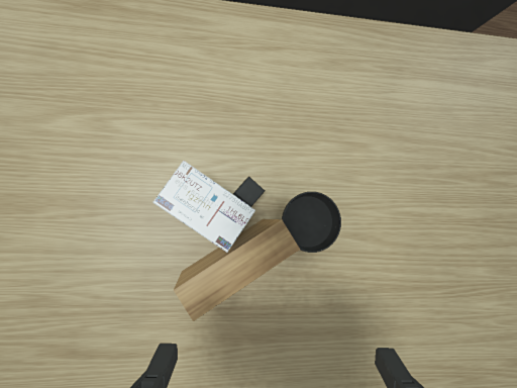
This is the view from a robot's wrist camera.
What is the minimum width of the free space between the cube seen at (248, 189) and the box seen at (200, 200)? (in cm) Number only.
1.2

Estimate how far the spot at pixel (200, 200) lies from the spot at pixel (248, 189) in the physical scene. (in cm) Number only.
13.0

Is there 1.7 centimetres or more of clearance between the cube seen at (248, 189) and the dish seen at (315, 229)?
yes

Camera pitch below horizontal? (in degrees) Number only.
80

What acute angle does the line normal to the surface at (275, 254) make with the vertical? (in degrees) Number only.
0

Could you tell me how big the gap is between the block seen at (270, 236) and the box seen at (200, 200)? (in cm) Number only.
0.6

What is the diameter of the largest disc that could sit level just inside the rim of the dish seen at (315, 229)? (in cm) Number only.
7.4

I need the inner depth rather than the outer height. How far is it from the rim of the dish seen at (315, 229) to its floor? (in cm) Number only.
1.8

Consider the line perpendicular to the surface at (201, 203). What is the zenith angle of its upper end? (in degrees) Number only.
0

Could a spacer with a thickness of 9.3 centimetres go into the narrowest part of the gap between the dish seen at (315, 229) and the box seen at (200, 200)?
no

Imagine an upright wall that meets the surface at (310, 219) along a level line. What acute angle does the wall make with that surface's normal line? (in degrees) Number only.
0

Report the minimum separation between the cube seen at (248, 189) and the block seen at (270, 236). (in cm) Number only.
2.2

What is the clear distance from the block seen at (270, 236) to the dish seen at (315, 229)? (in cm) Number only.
1.0

